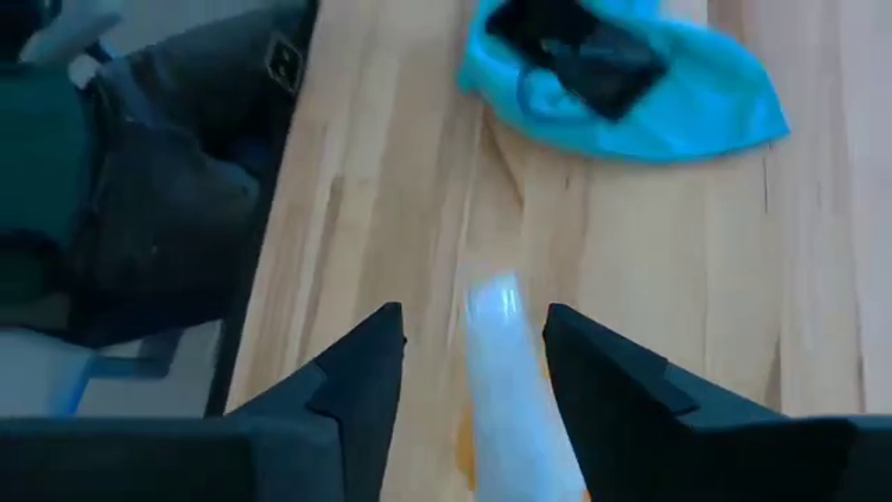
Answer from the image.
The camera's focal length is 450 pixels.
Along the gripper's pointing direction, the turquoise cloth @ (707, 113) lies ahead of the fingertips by 28.0 centimeters.
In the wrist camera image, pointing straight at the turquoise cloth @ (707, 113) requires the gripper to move up.
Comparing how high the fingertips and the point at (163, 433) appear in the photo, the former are higher.
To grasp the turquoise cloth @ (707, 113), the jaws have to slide right.
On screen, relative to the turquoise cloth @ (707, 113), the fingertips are lower.
